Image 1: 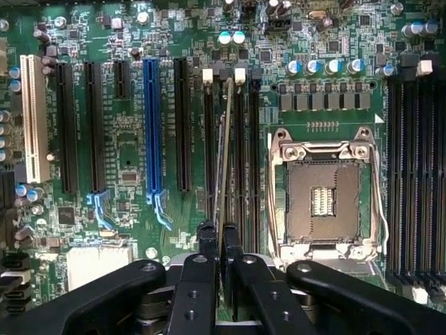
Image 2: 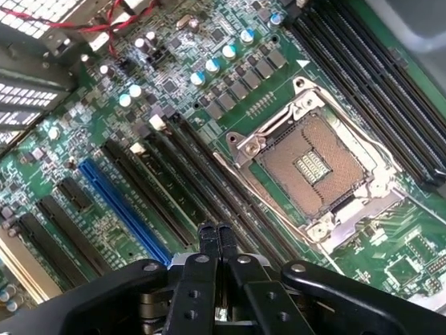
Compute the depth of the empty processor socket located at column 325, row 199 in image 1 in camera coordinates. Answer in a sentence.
The depth of the empty processor socket located at column 325, row 199 in image 1 is 217 mm.

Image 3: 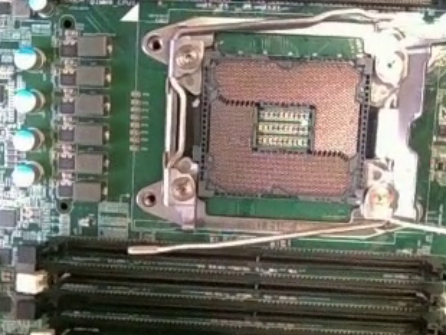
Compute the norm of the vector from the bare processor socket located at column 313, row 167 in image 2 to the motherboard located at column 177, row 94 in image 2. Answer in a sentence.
The distance separating the bare processor socket located at column 313, row 167 in image 2 and the motherboard located at column 177, row 94 in image 2 is roughly 102 mm.

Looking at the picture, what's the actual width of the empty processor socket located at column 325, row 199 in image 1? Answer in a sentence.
Edge to edge, the empty processor socket located at column 325, row 199 in image 1 spans 48 mm.

